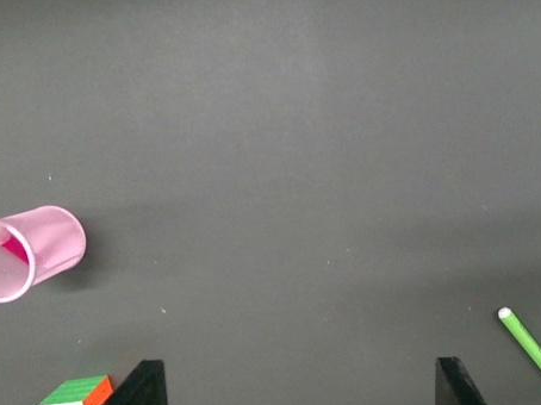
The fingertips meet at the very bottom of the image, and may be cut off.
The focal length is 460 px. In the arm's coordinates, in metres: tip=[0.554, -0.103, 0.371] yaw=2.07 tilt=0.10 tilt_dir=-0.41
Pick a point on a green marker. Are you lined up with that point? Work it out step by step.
Green marker: pixel (509, 318)
Going straight down, the gripper lands at: (347, 219)
Gap right in the image ≈ 0.183 m
Gap up in the image ≈ -0.116 m
Image right, in the arm's axes = (cos(yaw), sin(yaw)) = (cos(2.07), sin(2.07)) = (-0.479, 0.878)
Image up, in the arm's axes = (-sin(yaw), cos(yaw)) = (-0.878, -0.479)
Move = gap right · image right + gap up · image up = 0.183 · (-0.479, 0.878) + (-0.116) · (-0.878, -0.479) = (0.014, 0.216) m
Goal = tip + move = (0.554, -0.103) + (0.014, 0.216) = (0.568, 0.113) m
Length of the move = √(0.014² + 0.216²) = 0.216 m
Lined up (within 0.02 m)? 0.216 ≥ 0.02, so no
